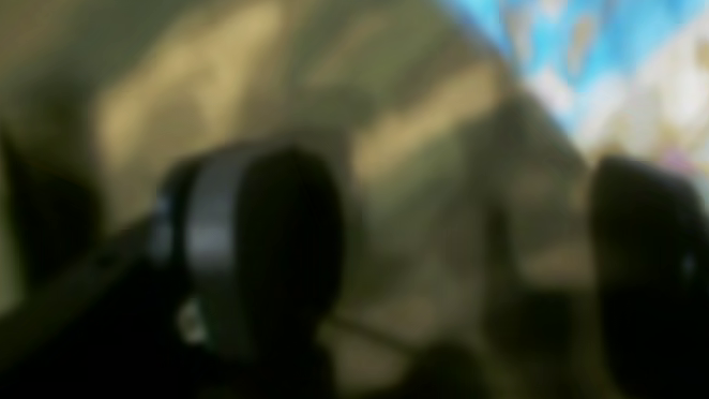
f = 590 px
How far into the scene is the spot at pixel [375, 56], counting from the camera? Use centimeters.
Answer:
12.6
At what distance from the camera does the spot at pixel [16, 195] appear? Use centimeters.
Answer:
11.6
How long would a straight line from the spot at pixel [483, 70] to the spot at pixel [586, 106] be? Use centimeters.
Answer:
2.4
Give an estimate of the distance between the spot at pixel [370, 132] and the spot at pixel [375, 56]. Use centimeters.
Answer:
1.6
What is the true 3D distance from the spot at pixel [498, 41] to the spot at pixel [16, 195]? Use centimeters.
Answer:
9.8
